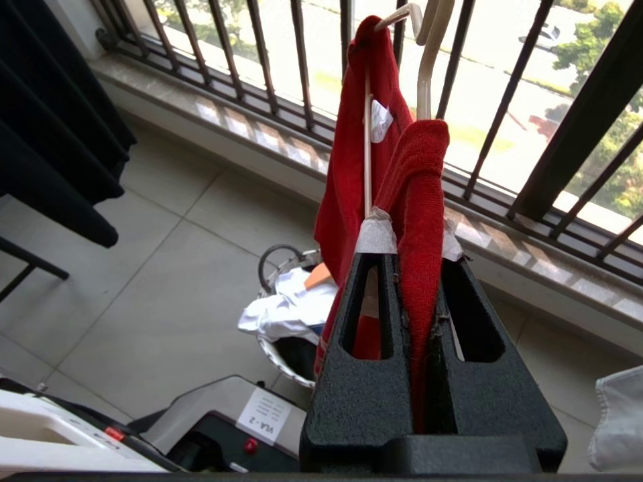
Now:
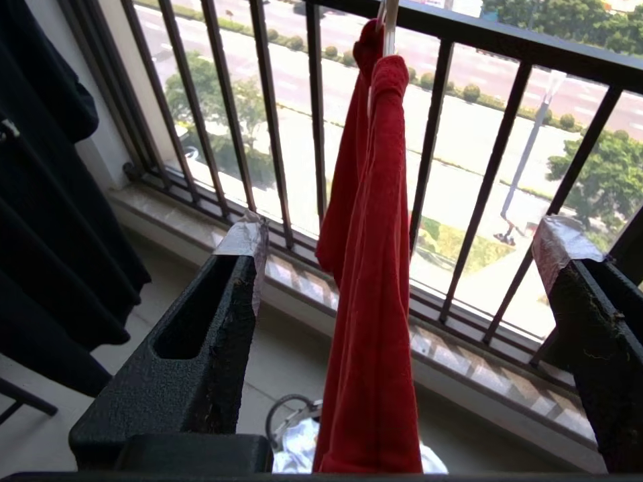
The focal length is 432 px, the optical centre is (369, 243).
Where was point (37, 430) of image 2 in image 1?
[53, 292]
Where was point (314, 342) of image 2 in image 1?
[302, 209]
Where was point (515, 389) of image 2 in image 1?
[493, 242]
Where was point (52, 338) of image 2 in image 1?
[44, 174]
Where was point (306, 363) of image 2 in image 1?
[297, 229]
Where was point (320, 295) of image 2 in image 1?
[306, 159]
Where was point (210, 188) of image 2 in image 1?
[190, 55]
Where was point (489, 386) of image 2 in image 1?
[470, 240]
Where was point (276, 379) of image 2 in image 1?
[269, 243]
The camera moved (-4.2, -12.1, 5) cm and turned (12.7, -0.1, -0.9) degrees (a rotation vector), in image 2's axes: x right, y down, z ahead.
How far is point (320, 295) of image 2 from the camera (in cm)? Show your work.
Same point in image 1: (306, 159)
Lens distortion: small
Without the rotation = (306, 159) rotated by (-12.7, 0.1, 0.9) degrees = (308, 255)
Parallax in y = 255 − 295 = -40 px
Pixels from centre = 255 − 243 = 12 px
Depth = (focal length × move down − pixels from centre × move ahead) ÷ parallax = (432 × (-12.1) − 12 × 5) ÷ (-40) = (-5227.2 − 60) ÷ (-40) = -5287.2 ÷ (-40) = 132.2 cm
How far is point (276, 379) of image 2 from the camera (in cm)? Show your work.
Same point in image 1: (269, 243)
Lens distortion: small
Without the rotation = (269, 243) rotated by (-12.7, 0.1, 0.9) degrees = (267, 339)
Parallax in y = 339 − 379 = -40 px
Pixels from centre = 339 − 243 = 96 px
Depth = (focal length × move down − pixels from centre × move ahead) ÷ parallax = (432 × (-12.1) − 96 × 5) ÷ (-40) = (-5227.2 − 480) ÷ (-40) = -5707.2 ÷ (-40) = 142.7 cm
